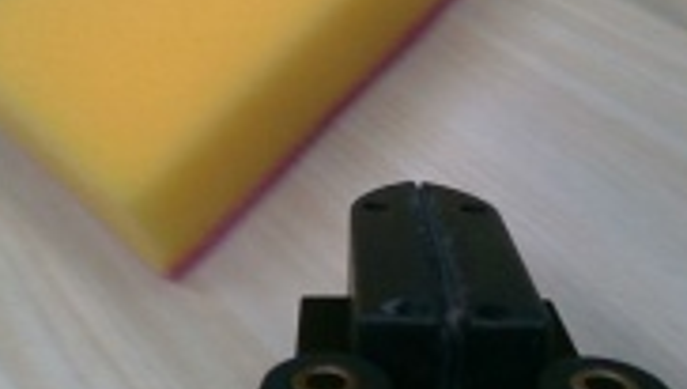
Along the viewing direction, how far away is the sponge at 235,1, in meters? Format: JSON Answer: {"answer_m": 0.158}
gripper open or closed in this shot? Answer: It's closed, with the two jaws pressed together.
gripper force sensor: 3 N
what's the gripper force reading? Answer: 3 N
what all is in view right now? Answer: A yellow block-like object with a dark red bottom edge, a pale wood-grain surface and the black gripper.
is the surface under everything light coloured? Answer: Yes, it's a pale surface.
